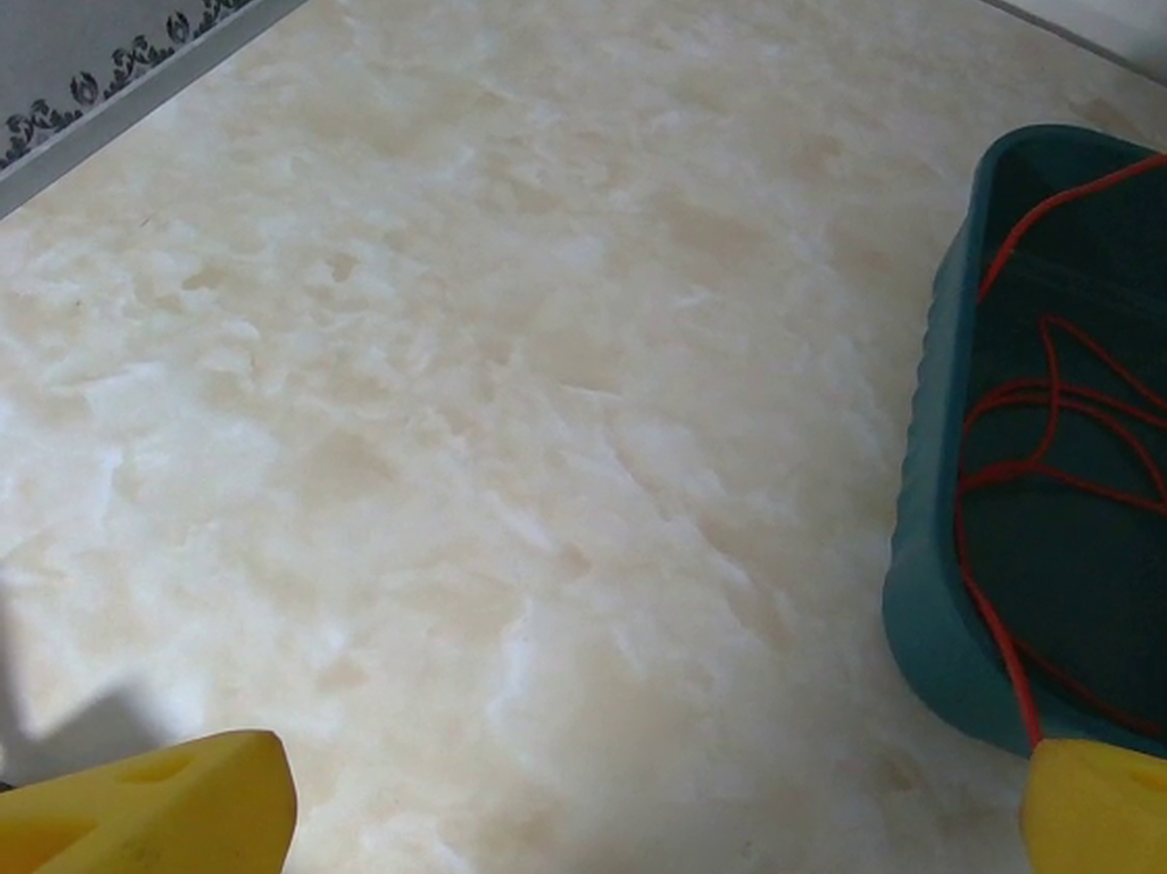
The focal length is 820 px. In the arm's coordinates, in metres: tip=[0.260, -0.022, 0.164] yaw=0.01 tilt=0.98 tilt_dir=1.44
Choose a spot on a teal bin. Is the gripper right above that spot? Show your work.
Teal bin: at (939, 515)
Spot straight below the gripper: (538, 866)
Gap right in the image ≈ 0.095 m
Gap up in the image ≈ 0.085 m
Image right, in the arm's axes = (cos(yaw), sin(yaw)) = (cos(0.01), sin(0.01)) = (1.000, 0.010)
Image up, in the arm's axes = (-sin(yaw), cos(yaw)) = (-0.010, 1.000)
Move = gap right * image right + gap up * image up = 0.095 * (1.000, 0.010) + 0.085 * (-0.010, 1.000) = (0.094, 0.086) m
New position = tip + move = (0.260, -0.022) + (0.094, 0.086) = (0.354, 0.064) m
Length of the move = sqrt(0.094^2 + 0.086^2) = 0.127 m
Lined up (within 0.02 m)? 0.127 >= 0.02, so no
